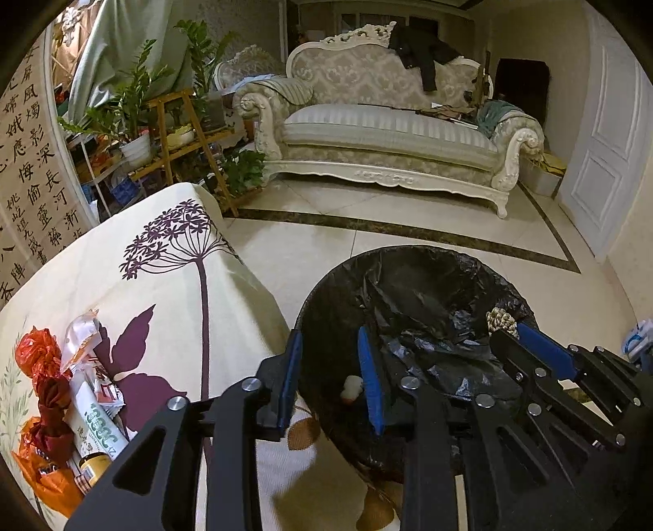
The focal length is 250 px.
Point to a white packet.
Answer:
(100, 425)

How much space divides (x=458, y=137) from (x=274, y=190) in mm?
1146

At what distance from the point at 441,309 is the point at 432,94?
181.4 cm

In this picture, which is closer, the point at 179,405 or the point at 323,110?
the point at 179,405

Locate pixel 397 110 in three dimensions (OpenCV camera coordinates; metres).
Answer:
(0.412, -0.991, 1.242)

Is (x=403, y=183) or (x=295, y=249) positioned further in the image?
(x=403, y=183)

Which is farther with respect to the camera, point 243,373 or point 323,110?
point 323,110

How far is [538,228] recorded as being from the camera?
130.6cm

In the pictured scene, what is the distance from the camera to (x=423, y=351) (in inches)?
10.48

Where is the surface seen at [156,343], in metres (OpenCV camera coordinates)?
(-0.117, 0.047, 0.136)

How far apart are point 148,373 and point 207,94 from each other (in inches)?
48.81

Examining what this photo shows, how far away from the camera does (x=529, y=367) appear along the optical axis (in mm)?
90

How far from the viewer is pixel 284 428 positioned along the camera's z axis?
66 millimetres

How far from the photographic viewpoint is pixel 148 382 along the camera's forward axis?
11.7cm

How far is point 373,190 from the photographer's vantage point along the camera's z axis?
1.482 m

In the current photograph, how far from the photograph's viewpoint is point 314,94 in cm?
154.9

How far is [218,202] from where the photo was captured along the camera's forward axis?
1285mm

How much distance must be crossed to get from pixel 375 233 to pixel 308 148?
64.8cm
